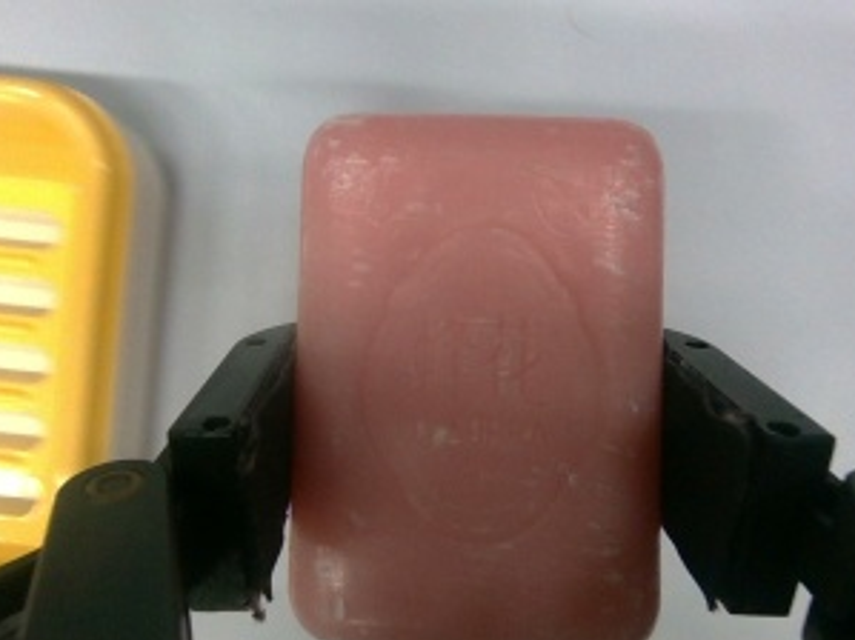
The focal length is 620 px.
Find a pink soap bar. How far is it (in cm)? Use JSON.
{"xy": [476, 544], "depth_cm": 8.0}
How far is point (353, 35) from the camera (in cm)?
16.5
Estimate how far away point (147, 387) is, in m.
0.17
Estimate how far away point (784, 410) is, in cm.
7.2
